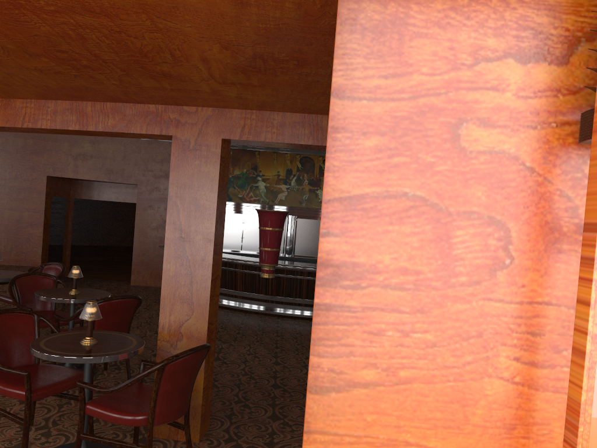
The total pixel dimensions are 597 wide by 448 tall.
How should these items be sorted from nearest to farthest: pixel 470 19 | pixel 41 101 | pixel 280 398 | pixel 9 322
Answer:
pixel 470 19 → pixel 9 322 → pixel 41 101 → pixel 280 398

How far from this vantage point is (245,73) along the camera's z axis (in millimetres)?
2531

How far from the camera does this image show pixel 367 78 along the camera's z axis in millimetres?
928

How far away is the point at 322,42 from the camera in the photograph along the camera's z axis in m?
1.99

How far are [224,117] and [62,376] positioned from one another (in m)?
1.96

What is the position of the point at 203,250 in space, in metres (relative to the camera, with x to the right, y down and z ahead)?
(-0.64, 0.13, 3.46)

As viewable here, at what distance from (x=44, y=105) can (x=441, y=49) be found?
3435mm

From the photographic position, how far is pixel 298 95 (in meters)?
2.89

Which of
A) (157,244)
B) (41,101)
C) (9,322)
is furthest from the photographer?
(157,244)

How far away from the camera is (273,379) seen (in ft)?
16.3

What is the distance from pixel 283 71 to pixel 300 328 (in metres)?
7.20

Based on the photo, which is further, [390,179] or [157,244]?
[157,244]

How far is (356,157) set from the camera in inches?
36.7

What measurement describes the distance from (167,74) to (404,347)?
2.19 metres

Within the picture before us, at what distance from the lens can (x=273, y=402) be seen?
435 cm

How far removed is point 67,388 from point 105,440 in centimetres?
55

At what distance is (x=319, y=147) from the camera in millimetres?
3483

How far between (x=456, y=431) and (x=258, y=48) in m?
1.69

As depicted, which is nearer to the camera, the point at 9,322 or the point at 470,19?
the point at 470,19

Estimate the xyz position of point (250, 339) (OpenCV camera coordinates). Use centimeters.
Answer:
(-75, 170, 813)

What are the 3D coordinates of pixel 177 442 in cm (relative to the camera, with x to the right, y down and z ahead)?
(-81, 142, 347)

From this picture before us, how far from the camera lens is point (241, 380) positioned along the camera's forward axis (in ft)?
15.9

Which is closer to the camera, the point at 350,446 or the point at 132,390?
the point at 350,446
